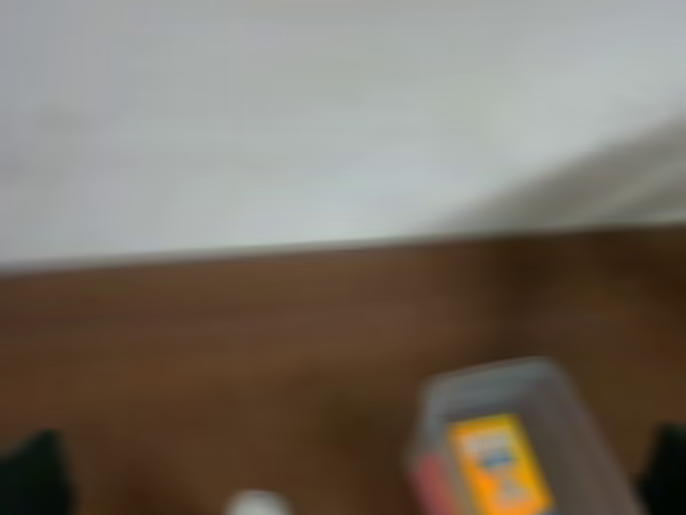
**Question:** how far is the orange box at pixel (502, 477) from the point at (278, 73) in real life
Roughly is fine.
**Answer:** 14in

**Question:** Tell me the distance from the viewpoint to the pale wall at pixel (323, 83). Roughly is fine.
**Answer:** 19in

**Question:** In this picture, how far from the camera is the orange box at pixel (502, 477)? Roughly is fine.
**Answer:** 17in

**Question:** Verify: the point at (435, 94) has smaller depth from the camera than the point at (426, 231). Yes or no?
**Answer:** yes

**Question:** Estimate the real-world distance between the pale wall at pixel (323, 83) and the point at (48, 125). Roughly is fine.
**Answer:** 9in

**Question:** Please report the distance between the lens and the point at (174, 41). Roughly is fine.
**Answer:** 17in

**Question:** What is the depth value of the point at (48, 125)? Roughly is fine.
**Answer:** 18in

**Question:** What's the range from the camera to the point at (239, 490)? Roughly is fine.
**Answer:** 19in

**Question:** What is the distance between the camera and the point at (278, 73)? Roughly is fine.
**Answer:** 19in

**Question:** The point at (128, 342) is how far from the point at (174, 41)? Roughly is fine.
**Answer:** 11in

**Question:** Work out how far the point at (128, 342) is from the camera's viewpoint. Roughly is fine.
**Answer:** 22in

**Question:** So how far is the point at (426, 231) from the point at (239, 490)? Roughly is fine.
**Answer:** 14in

